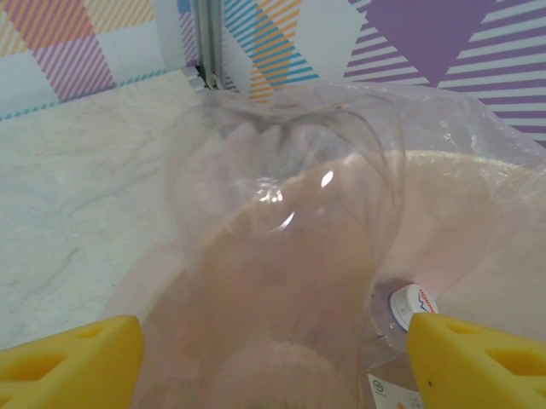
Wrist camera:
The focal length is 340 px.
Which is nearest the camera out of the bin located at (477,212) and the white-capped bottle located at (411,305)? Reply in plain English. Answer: Pretty sure it's the bin.
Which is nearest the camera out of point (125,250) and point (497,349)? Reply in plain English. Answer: Pretty sure it's point (497,349).
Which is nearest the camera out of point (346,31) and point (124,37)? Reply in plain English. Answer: Pretty sure it's point (346,31).
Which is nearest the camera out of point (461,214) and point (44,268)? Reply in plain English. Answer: Pretty sure it's point (461,214).
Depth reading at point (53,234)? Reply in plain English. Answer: Estimated at 417mm.
